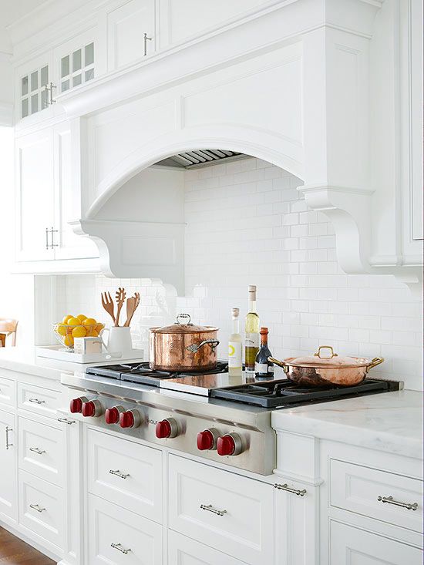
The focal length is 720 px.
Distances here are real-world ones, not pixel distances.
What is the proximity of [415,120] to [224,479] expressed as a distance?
1374 millimetres

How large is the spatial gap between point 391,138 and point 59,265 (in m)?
2.23

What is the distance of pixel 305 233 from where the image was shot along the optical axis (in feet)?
10.3

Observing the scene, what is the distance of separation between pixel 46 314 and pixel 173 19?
7.34 feet

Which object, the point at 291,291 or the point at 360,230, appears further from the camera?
the point at 291,291

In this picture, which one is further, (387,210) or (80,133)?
(80,133)

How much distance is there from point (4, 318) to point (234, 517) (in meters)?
3.41

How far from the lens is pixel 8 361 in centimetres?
395

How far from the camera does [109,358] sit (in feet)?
12.3

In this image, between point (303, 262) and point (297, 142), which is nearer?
point (297, 142)

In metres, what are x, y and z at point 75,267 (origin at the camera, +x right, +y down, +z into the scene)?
(-0.74, -0.08, 3.93)

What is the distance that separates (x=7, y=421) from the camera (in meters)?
4.07

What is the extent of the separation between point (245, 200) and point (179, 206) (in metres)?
0.51

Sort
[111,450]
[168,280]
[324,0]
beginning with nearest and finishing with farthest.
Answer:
[324,0]
[111,450]
[168,280]

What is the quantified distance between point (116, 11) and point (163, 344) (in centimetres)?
173

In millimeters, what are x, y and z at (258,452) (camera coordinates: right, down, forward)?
(150, 546, 2314)

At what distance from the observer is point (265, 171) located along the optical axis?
11.0ft

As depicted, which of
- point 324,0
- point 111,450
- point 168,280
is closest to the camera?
point 324,0

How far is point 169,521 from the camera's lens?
2775mm

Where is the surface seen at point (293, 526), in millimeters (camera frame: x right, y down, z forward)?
(256, 769, 2264)

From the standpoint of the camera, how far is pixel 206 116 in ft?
9.26

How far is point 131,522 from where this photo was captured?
9.81ft

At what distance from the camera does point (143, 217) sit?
3.72m
